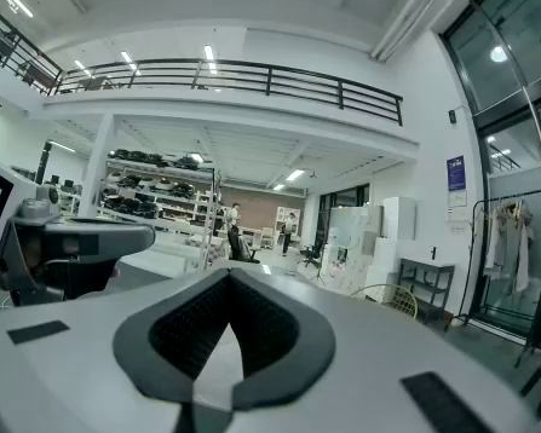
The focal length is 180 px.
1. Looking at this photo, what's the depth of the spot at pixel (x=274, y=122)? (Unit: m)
Roughly 2.367 m
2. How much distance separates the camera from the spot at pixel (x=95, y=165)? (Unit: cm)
Roughly 199.4 cm
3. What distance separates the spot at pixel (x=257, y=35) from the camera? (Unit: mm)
Roughly 2655 mm
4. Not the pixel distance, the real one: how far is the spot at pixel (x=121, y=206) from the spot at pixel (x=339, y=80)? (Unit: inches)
Roughly 170.1 in
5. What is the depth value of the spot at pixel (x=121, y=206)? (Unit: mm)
Roughly 2313 mm
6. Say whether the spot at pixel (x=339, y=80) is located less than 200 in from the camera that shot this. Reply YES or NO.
YES
